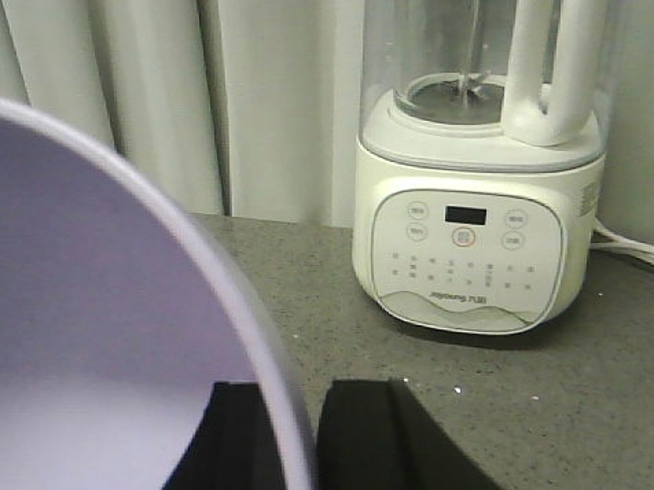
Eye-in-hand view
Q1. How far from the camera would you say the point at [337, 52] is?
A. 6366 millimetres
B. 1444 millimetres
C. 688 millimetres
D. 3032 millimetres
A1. C. 688 millimetres

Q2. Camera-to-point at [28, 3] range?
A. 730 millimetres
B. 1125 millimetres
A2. A. 730 millimetres

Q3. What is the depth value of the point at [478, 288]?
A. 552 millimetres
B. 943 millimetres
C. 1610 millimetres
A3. A. 552 millimetres

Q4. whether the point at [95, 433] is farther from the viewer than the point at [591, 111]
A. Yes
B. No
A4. B. No

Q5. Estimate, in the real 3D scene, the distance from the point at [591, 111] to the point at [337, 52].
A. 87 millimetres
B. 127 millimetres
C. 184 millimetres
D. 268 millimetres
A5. D. 268 millimetres

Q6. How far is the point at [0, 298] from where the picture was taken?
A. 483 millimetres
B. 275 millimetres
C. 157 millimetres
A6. C. 157 millimetres

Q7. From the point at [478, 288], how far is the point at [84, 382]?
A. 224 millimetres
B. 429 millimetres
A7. B. 429 millimetres

